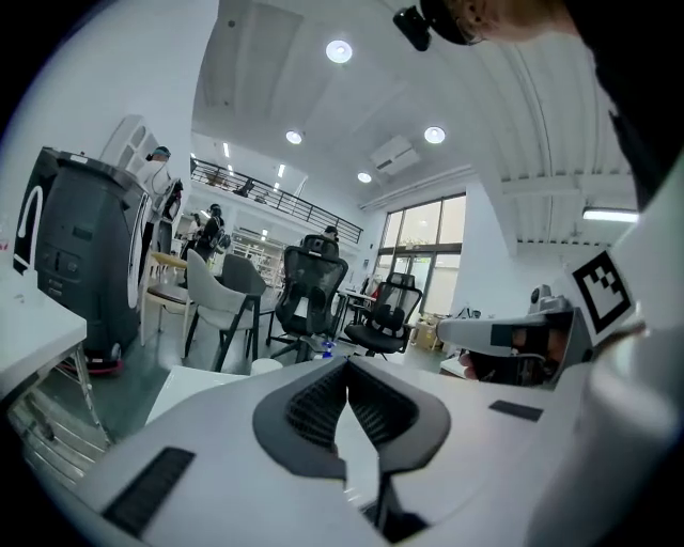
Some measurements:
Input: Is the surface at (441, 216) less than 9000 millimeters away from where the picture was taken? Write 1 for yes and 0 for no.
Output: 1
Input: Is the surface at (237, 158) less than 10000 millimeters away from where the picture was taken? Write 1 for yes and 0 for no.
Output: 1
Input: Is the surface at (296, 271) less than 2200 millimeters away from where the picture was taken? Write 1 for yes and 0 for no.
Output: 1
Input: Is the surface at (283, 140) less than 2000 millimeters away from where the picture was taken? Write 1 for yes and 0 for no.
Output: 0
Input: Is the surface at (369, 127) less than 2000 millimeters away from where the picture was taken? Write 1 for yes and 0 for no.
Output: 0
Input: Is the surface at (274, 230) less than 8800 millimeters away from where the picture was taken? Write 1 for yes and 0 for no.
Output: 1
